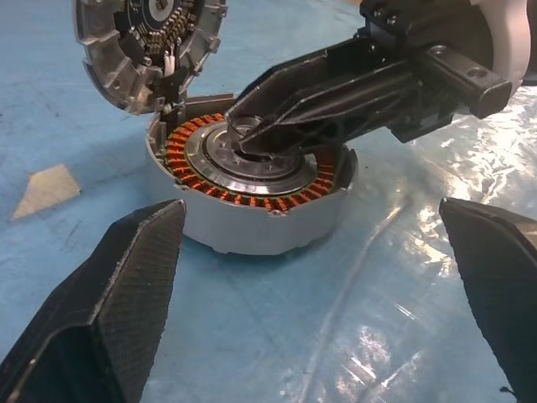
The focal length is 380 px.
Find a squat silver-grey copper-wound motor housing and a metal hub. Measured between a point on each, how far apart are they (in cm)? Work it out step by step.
Squat silver-grey copper-wound motor housing: pixel (150, 3), depth ≈ 14.1 cm
Metal hub: pixel (232, 170), depth ≈ 15.4 cm
Difference across the image ≈ 7.0 cm
Depth difference = 15.4 − 14.1 = 1.3 cm
Total distance = √(difference across the image² + depth difference²) = √(7.0² + 1.3²) = 7.1 cm
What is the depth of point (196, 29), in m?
0.170
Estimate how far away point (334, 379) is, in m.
0.129
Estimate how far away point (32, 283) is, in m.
0.137
